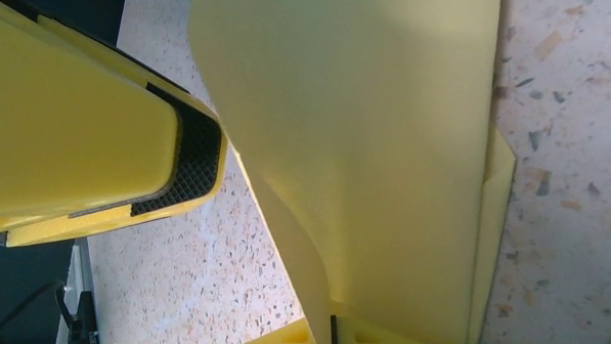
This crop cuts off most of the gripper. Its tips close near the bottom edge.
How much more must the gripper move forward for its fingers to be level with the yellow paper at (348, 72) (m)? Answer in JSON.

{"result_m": 0.040}

